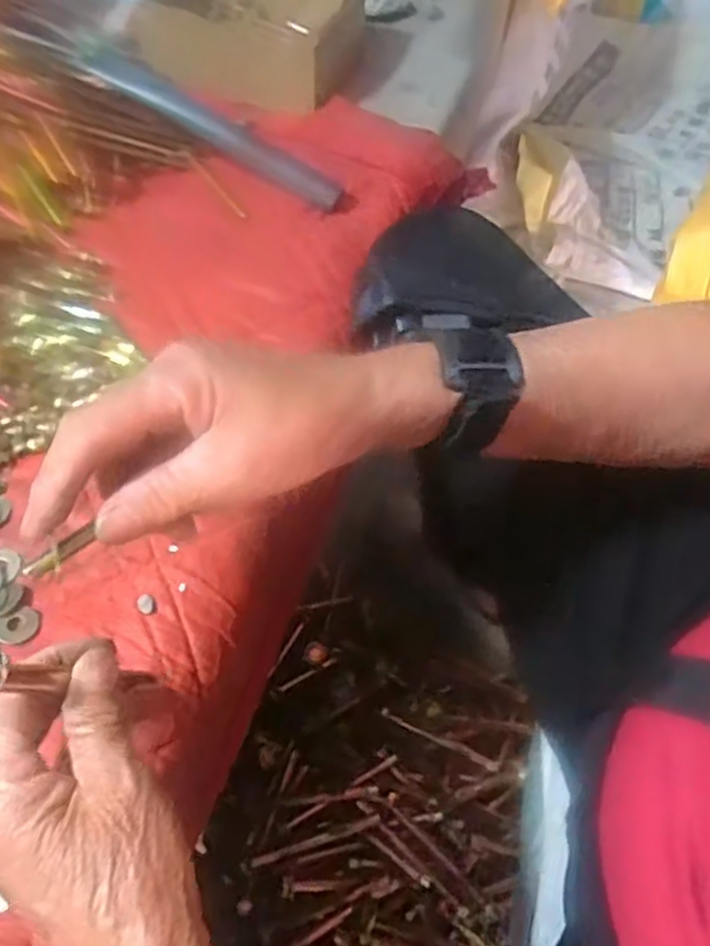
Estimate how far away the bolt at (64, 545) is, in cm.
27.1
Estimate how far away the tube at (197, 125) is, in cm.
59.4
